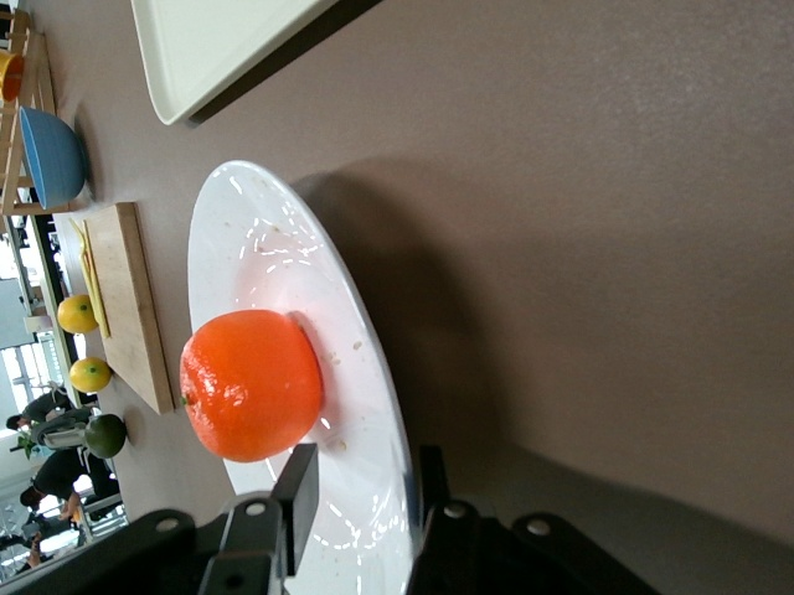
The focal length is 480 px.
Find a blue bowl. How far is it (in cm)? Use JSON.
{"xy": [53, 148], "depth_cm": 60.8}
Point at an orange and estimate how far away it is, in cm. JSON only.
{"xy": [249, 371], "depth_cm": 18.7}
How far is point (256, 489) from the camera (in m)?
0.278
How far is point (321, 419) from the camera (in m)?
0.216
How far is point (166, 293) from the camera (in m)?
0.457
